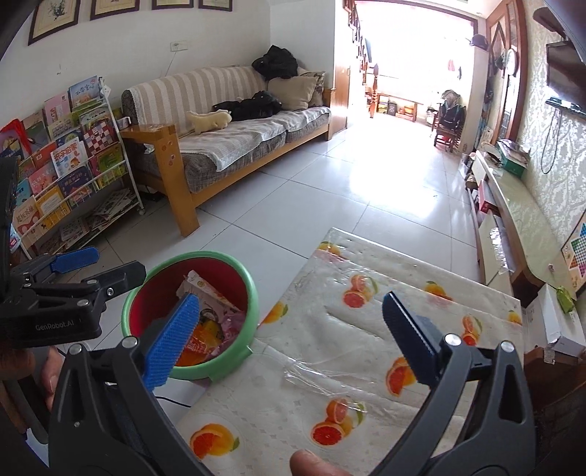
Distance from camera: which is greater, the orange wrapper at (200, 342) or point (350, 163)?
point (350, 163)
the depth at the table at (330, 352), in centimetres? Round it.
30cm
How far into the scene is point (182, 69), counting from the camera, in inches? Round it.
53in
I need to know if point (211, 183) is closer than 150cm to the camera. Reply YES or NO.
YES
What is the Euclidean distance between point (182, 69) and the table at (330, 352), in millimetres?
2056mm
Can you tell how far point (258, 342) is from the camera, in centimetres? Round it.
31cm
